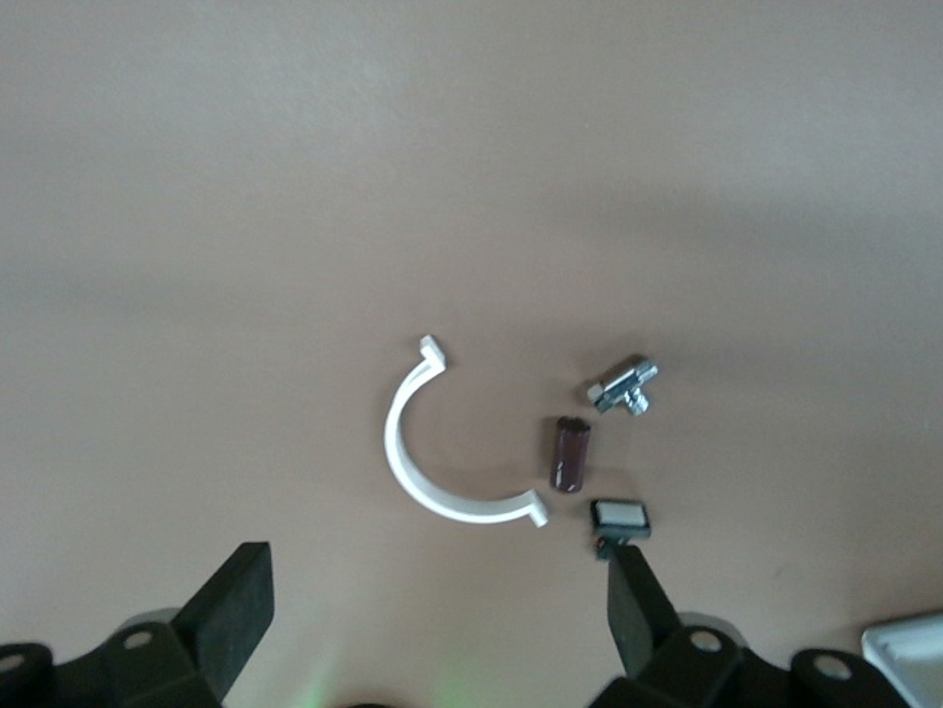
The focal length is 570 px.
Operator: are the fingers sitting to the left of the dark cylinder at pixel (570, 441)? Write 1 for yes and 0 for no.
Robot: 1
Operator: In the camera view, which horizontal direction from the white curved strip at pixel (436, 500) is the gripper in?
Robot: right
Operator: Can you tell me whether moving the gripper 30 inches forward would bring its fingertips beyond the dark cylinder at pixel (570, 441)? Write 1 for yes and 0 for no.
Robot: 1
